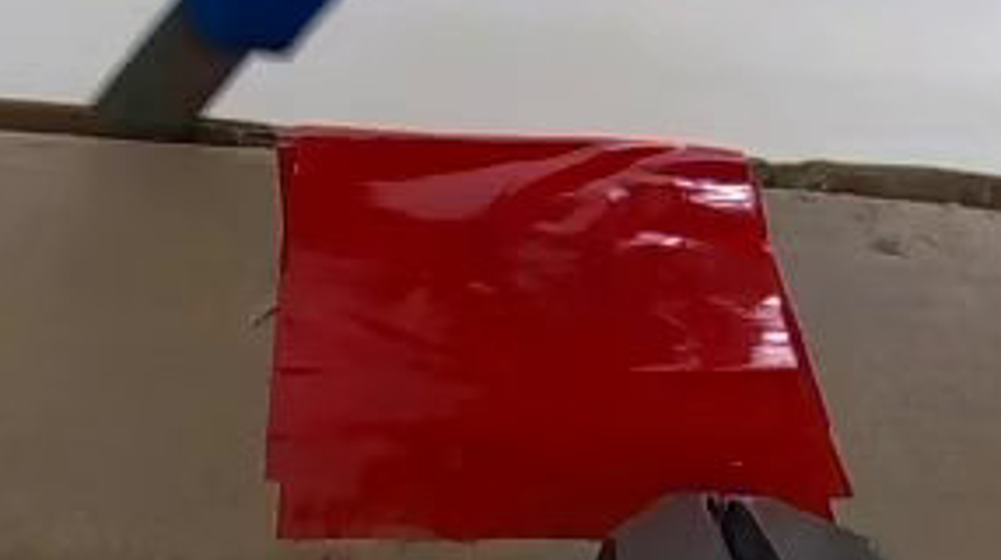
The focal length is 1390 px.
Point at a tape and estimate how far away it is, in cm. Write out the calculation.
Pixel: (544, 334)
Opposite edges: (273, 333), (801, 343)
Size in the image = sqrt((801 - 273)^2 + (343 - 333)^2) = 528 px
True size ≈ 4.5 cm
Distance from the camera = focal length * true size / size in the image = 1390 * 4.5 / 528 = 11.8 cm
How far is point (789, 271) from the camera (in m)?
0.130
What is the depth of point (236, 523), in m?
0.101
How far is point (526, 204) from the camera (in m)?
0.128
